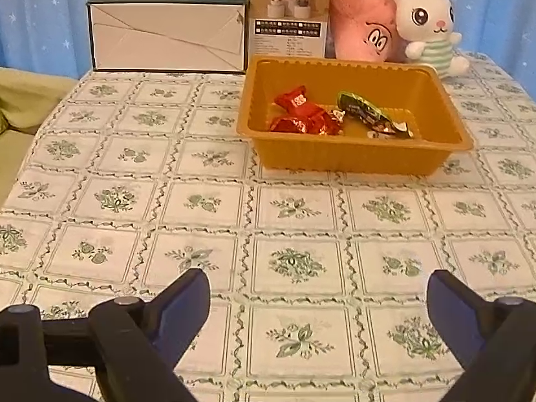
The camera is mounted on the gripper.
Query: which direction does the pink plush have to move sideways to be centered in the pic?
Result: Left
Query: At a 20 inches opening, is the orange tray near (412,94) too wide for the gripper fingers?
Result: No
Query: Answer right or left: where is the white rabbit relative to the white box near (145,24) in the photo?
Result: Right
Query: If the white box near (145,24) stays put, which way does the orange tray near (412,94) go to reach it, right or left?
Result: Left
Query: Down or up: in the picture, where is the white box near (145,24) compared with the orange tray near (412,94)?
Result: Up
